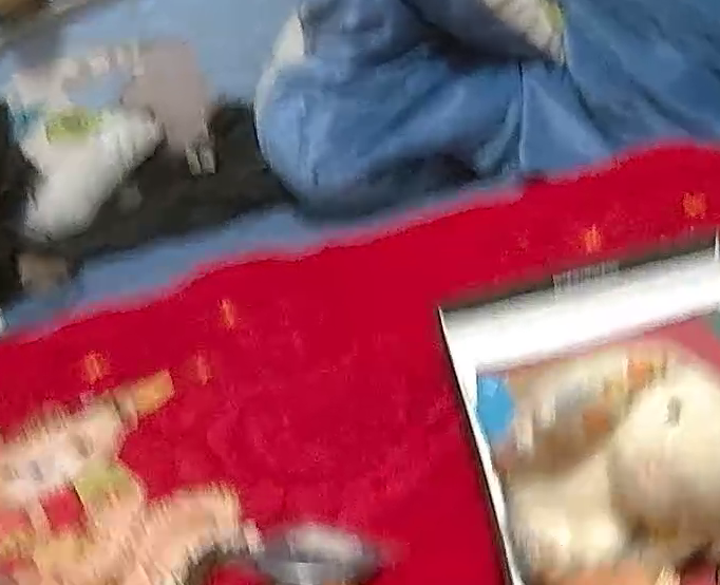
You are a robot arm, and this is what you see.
Question: Estimate the distance between the camera and the spot at (400, 482). A rough figure will do. Tell me briefly.
Answer: About 13in.

Question: Estimate the distance between the camera and the spot at (715, 246). A rough figure will do. Tell me briefly.
Answer: About 16in.

Question: Estimate the distance between the camera and the spot at (343, 300). A rough figure will do. Tell me briefly.
Answer: About 22in.

Question: Estimate the distance between the camera and the spot at (196, 398). A rough figure will do. Tell me briefly.
Answer: About 19in.

Question: Estimate the distance between the camera and the spot at (116, 154). A rough figure will do. Tell me briefly.
Answer: About 45in.

Question: Estimate the distance between the camera and the spot at (543, 418). A rough figure will do. Tell me briefly.
Answer: About 8in.

Question: Say how far the spot at (543, 418) is from the spot at (343, 300). A rough figure will do. Answer in a sentence.
Answer: It comes to 14in.

Question: what depth is the spot at (332, 494) at
A rough figure will do. Tell me briefly.
Answer: Roughly 13in from the viewpoint.

